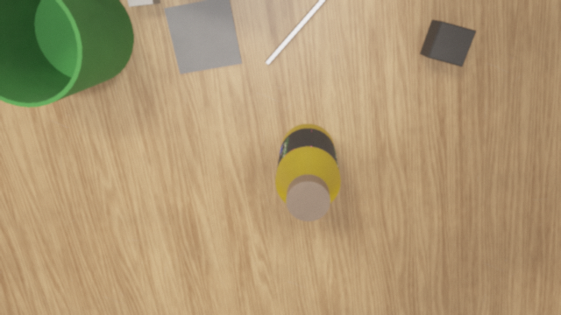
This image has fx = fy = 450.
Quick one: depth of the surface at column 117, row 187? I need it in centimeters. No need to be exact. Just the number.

43

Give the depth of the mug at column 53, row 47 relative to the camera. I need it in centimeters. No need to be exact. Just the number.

39

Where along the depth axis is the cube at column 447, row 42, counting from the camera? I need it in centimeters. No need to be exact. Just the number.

35

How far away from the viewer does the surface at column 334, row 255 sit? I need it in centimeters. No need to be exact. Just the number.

45

